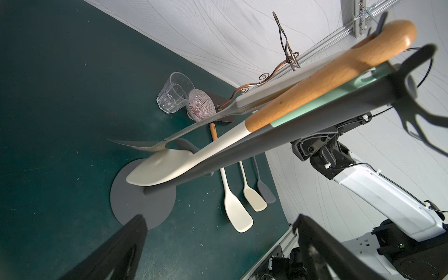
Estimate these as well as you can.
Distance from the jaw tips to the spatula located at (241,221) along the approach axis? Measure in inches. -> About 9.8in.
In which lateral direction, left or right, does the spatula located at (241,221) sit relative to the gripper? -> Right.
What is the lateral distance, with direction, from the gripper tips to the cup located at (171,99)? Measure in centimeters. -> 13.1cm to the left.
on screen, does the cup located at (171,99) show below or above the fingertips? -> Above.
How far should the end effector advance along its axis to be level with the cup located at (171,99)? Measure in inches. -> About 13.7in.
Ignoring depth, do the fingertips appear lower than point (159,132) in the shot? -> Yes.
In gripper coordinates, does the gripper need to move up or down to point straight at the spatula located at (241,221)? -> Down.
